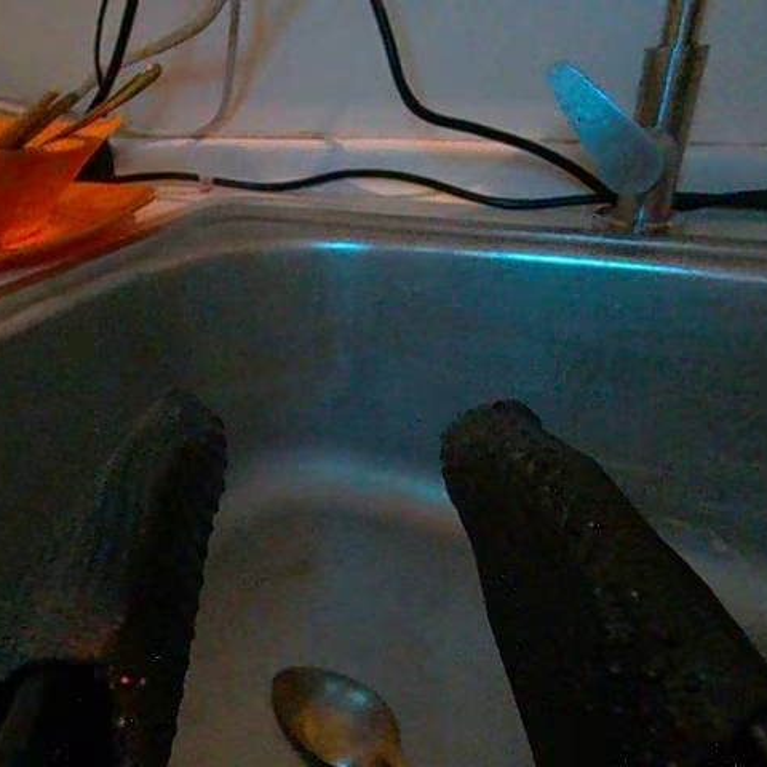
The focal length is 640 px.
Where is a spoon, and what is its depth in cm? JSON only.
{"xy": [339, 718], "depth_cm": 29.1}
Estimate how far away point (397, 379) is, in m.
0.375
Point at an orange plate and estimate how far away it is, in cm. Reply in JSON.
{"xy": [91, 218], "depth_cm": 37.2}
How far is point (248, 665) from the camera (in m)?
0.315
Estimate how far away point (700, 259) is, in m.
0.299
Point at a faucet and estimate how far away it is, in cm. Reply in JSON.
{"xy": [651, 112], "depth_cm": 31.3}
